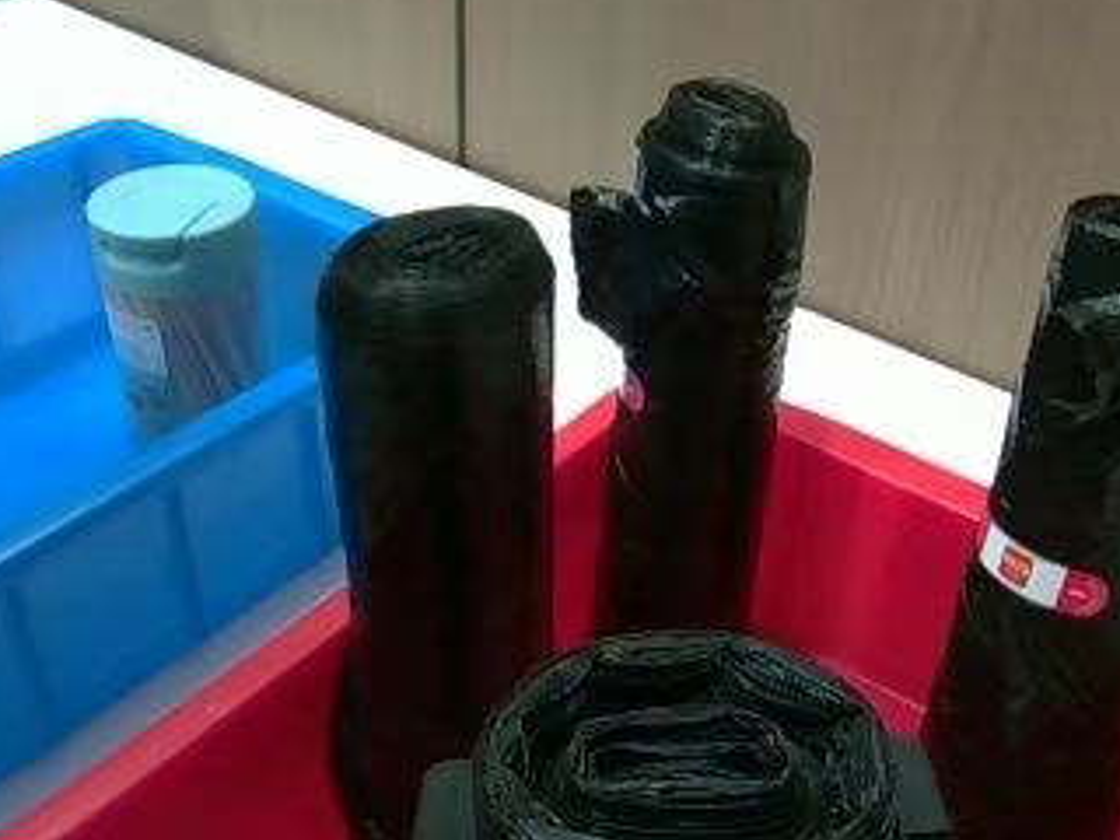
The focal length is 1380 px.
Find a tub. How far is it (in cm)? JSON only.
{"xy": [173, 281], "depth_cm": 41.3}
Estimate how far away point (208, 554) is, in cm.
36.6
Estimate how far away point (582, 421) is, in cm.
36.4
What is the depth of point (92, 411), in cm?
46.9
